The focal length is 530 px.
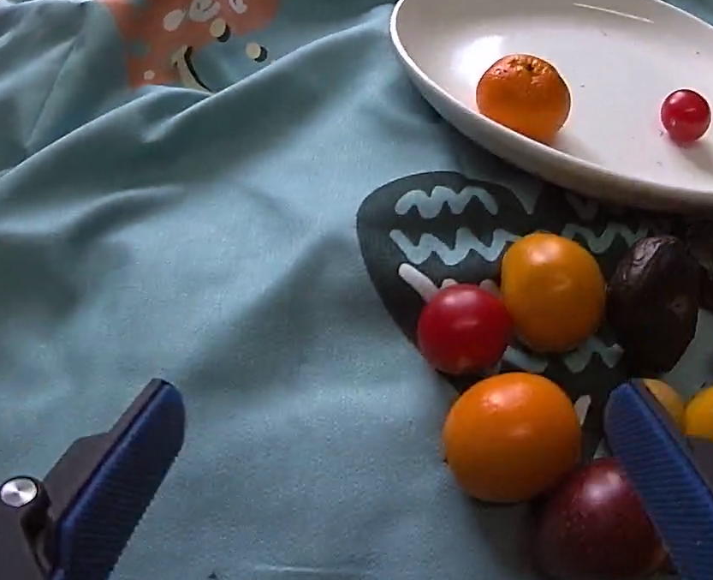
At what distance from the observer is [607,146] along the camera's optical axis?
9.16 inches

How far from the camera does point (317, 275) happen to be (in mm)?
186

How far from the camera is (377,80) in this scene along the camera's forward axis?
0.266 metres

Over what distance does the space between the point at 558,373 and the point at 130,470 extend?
0.141 metres

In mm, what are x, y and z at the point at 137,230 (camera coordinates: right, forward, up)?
(-92, 205, 23)

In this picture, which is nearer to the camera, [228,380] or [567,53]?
[228,380]

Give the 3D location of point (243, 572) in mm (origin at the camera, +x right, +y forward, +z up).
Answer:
(-33, 134, -82)

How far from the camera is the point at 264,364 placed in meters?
0.173

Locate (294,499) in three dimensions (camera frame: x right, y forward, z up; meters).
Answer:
(-0.019, 0.148, -0.062)

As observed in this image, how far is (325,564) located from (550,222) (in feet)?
0.515

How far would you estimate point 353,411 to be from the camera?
16.5 cm

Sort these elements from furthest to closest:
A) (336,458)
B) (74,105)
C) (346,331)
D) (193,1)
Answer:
1. (193,1)
2. (74,105)
3. (346,331)
4. (336,458)

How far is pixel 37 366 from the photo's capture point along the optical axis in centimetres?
17.0

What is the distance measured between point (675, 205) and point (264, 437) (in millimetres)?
176

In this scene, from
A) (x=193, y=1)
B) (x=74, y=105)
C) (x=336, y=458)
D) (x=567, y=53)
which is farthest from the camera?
(x=567, y=53)

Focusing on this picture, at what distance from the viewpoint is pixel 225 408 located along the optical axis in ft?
0.537

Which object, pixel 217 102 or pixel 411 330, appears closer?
pixel 411 330

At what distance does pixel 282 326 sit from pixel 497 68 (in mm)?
149

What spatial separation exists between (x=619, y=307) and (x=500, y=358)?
0.143 ft

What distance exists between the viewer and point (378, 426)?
0.531 ft

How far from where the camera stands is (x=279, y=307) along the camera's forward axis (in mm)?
180

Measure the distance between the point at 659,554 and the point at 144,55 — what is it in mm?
332
